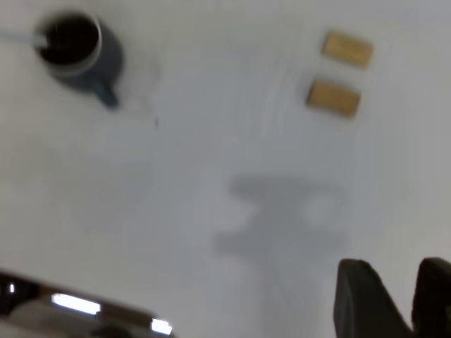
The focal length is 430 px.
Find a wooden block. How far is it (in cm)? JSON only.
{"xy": [342, 47], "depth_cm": 56.2}
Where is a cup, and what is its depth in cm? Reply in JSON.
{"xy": [83, 55], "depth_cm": 50.2}
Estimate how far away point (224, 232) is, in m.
0.55
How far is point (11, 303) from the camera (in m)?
0.54
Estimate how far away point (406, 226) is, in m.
0.55
